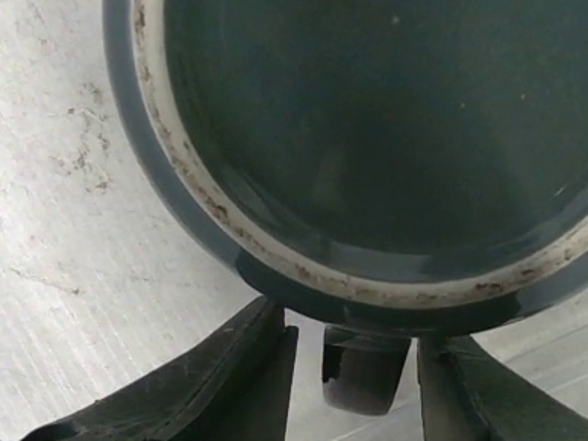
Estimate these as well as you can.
Q: Pixel <402, 167> — depth?
A: 3.5 in
Q: how much further back is pixel <76, 400> compared to pixel <370, 12>
A: 4.8 in
Q: Please tell me the depth of pixel <96, 190> as seen from the camera.
A: 7.4 in
Q: How far does pixel <68, 179> lie from the point of view of this shot?
A: 7.5 in
Q: What's the range from the camera to pixel <187, 200>?
A: 3.6 in
Q: What's the camera depth reading for pixel <387, 438>?
A: 7.4 in
